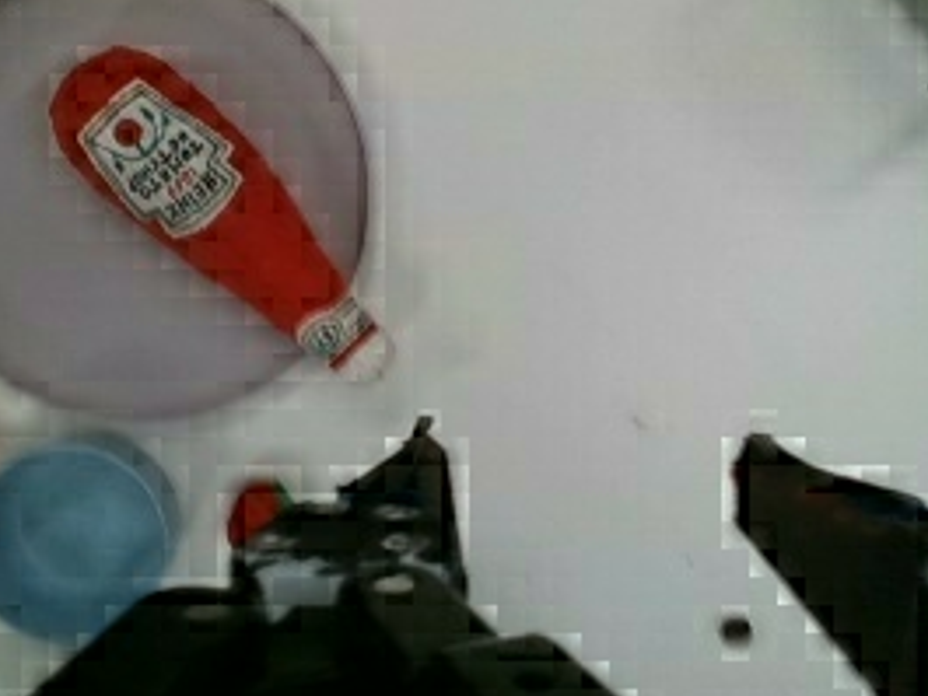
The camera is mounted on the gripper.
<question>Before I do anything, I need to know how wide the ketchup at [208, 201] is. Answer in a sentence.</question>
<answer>Width-wise, the ketchup at [208, 201] comes in at 6.2 cm.</answer>
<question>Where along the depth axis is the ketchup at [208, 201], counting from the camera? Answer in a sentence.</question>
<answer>The distance between the camera and the ketchup at [208, 201] comes out to 53.7 cm.</answer>
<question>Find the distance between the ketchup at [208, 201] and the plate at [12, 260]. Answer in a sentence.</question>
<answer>Taking depth into account, the ketchup at [208, 201] and the plate at [12, 260] are 11.6 cm apart.</answer>
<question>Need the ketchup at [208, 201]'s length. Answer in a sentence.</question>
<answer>End to end, the ketchup at [208, 201] spans about 21.3 cm.</answer>
